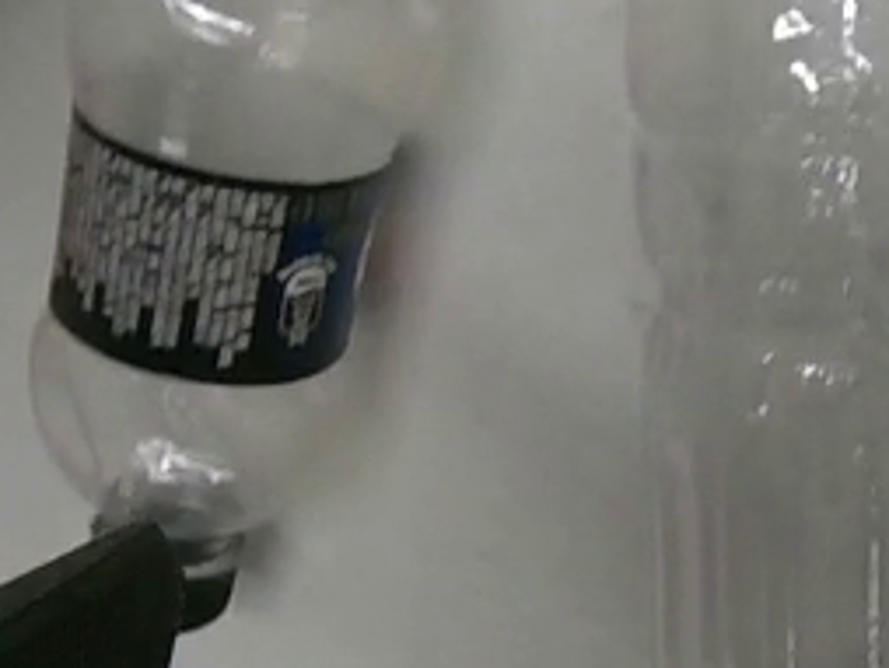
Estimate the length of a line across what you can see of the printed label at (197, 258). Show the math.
Real span ≈ 5.2 cm
Edge pixels: (62, 232), (357, 290)
Apparent span = √((357 − 62)² + (290 − 232)²) = 301 px
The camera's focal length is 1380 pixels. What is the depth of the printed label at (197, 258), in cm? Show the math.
Depth = focal length × real span ÷ apparent span = 1380 × 5.2 ÷ 301 = 23.8 cm
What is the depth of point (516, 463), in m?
0.288
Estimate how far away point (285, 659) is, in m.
0.323
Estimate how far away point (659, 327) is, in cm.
26.8
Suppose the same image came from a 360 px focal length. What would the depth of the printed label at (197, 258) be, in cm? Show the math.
Depth = focal length × real span ÷ apparent span = 360 × 5.2 ÷ 301 = 6.2 cm
